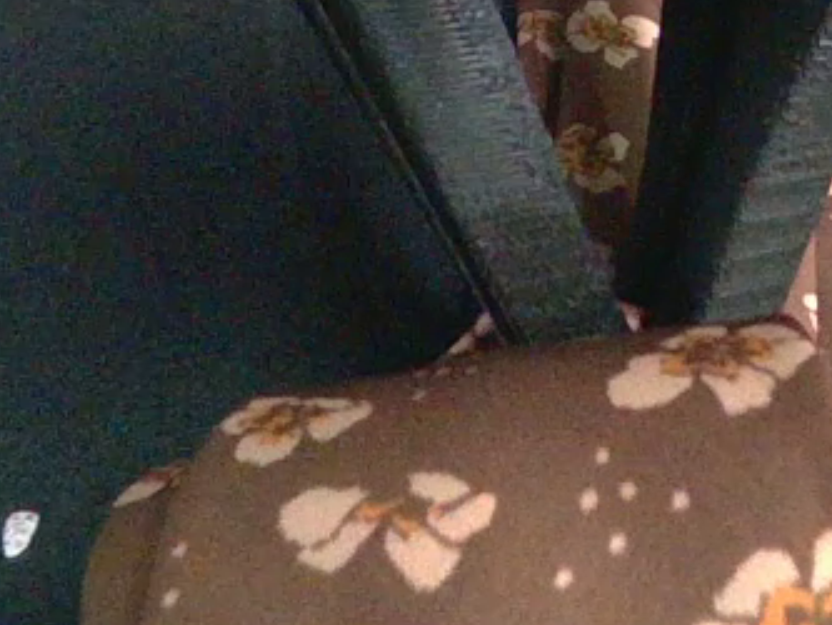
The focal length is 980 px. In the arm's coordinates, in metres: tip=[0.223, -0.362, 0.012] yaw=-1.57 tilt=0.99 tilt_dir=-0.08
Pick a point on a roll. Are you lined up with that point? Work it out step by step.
Roll: pixel (503, 616)
Where the gripper would land if it went straight down: (557, 583)
Gap right in the picture ≈ -0.008 m
Gap up in the picture ≈ -0.010 m
Picture right, in the arm's axes = (cos(yaw), sin(yaw)) = (cos(-1.57), sin(-1.57)) = (0.001, -1.000)
Picture up, in the arm's axes = (-sin(yaw), cos(yaw)) = (1.000, 0.001)
Move = gap right × picture right + gap up × picture up = -0.008 × (0.001, -1.000) + (-0.010) × (1.000, 0.001) = (-0.010, 0.008) m
Goal = tip + move = (0.223, -0.362) + (-0.010, 0.008) = (0.213, -0.354) m
Distance to move = √((-0.010)² + 0.008²) = 0.013 m
Lined up (within 0.02 m)? 0.013 < 0.02, so yes
